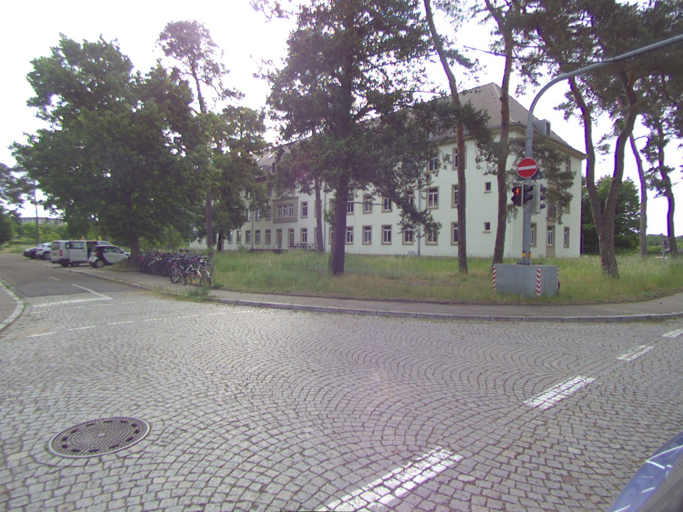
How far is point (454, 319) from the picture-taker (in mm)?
9824

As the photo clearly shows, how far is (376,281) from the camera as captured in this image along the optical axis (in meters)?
15.6

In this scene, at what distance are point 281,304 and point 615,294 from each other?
35.0 feet

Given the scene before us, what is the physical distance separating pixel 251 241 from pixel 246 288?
5491 cm

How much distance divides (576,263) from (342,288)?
15.3 metres

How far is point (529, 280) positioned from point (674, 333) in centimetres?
443

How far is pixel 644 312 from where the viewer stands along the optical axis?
1110 centimetres

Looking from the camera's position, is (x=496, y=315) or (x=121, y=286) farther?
(x=121, y=286)

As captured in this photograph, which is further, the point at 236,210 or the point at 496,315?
the point at 236,210

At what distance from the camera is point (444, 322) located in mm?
9128

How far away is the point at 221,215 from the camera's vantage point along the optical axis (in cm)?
4856

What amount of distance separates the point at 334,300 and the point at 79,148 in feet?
63.7

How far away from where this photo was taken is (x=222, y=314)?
9316mm

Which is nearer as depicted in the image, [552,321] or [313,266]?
[552,321]

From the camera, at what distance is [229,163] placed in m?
56.0

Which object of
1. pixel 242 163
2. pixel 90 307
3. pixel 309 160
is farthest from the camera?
pixel 242 163

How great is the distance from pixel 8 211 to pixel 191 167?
7521cm

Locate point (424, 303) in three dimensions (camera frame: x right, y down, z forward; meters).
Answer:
(2.23, 1.25, 11.70)

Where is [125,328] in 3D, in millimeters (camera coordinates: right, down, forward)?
(-3977, 1280, 7598)

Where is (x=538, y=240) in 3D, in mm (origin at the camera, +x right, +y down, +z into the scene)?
(18220, -1436, 40464)

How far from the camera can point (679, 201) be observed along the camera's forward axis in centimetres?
3953

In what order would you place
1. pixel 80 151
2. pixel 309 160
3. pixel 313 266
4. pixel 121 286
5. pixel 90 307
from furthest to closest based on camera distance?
pixel 80 151
pixel 313 266
pixel 121 286
pixel 309 160
pixel 90 307

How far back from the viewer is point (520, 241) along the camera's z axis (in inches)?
1491
